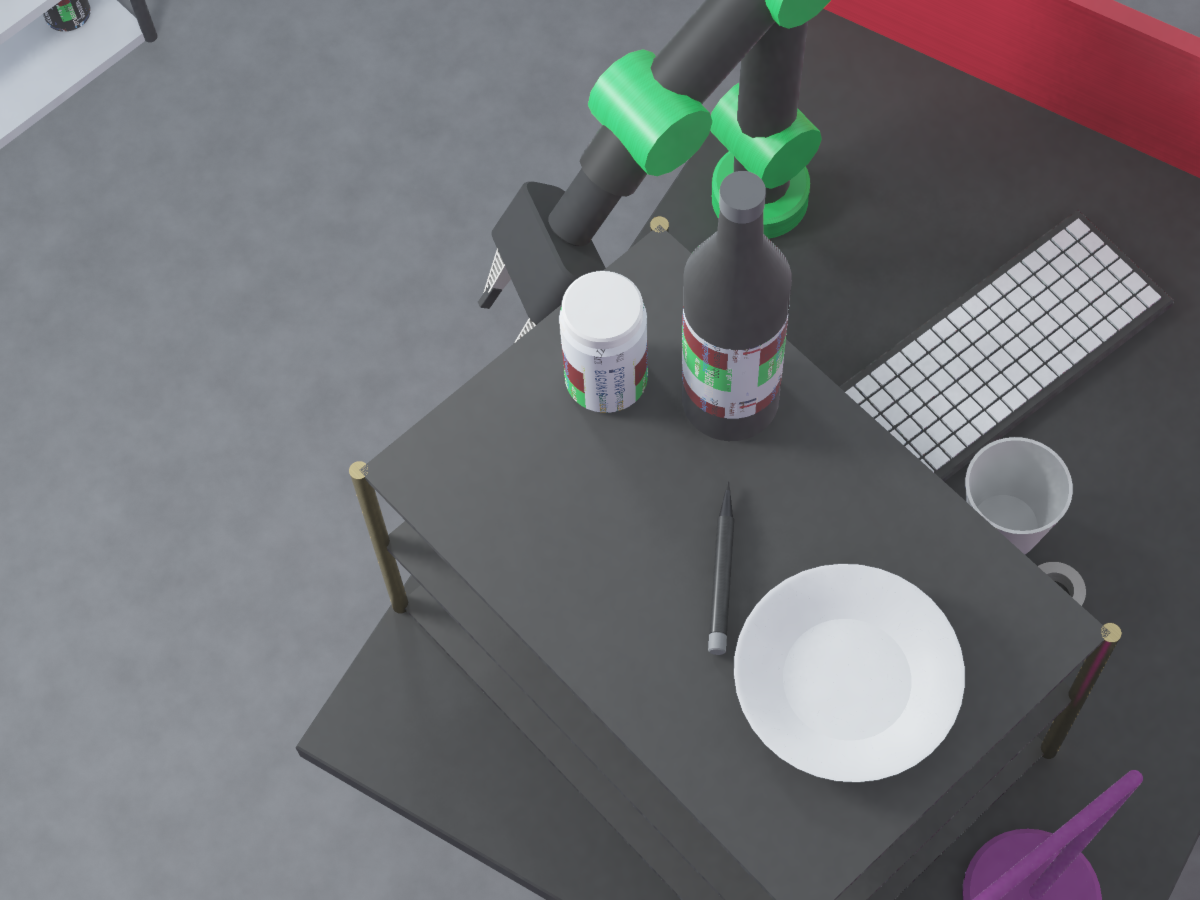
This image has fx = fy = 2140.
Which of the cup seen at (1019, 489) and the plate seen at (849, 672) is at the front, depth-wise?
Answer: The plate
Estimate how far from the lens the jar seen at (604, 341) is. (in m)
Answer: 1.56 m
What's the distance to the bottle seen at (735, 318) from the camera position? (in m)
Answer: 1.48 m
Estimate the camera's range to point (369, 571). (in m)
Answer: 2.64 m
